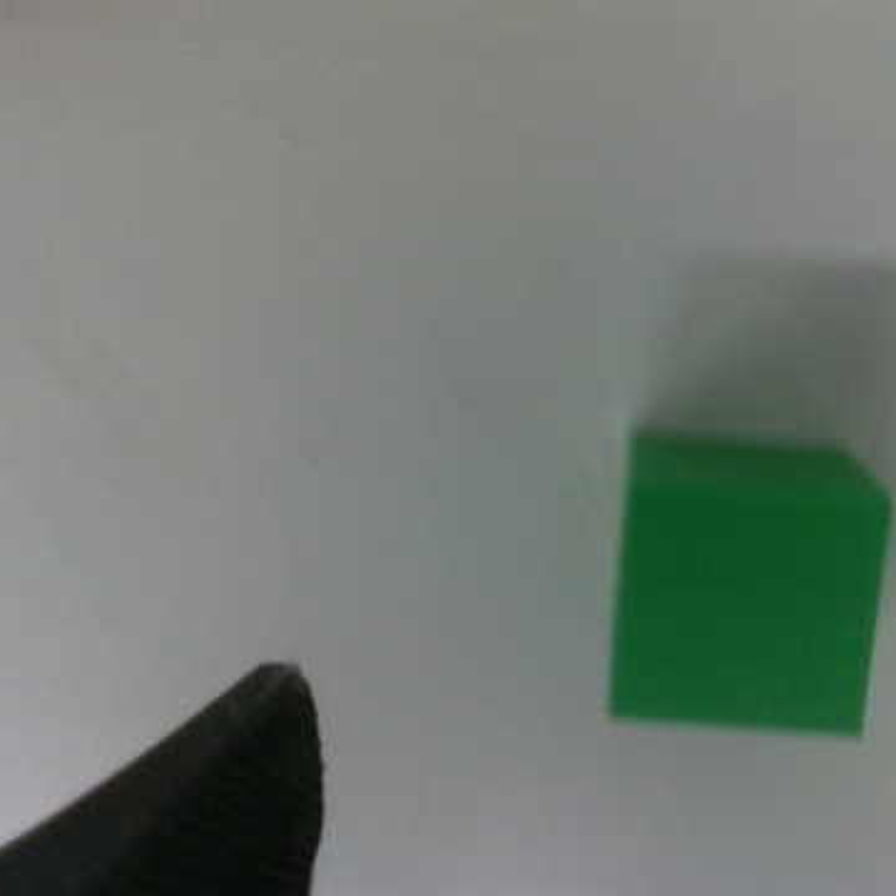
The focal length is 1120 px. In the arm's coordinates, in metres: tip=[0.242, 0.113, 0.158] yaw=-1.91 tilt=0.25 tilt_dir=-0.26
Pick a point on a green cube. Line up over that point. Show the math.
Green cube: pixel (750, 583)
Going straight down, the gripper lands at: (640, 591)
Offset right in the image: about 0.019 m
Offset up in the image: about 0.001 m
Image right, in the arm's axes = (cos(yaw), sin(yaw)) = (cos(-1.91), sin(-1.91)) = (-0.333, -0.943)
Image up, in the arm's axes = (-sin(yaw), cos(yaw)) = (0.943, -0.333)
Move = offset right * image right + offset up * image up = 0.019 * (-0.333, -0.943) + 0.001 * (0.943, -0.333) = (-0.005, -0.018) m
Goal = tip + move = (0.242, 0.113) + (-0.005, -0.018) = (0.237, 0.095) m
Distance to move = sqrt((-0.005)^2 + (-0.018)^2) = 0.019 m
Lined up to begin with (within 0.02 m)? 0.019 < 0.02, so yes
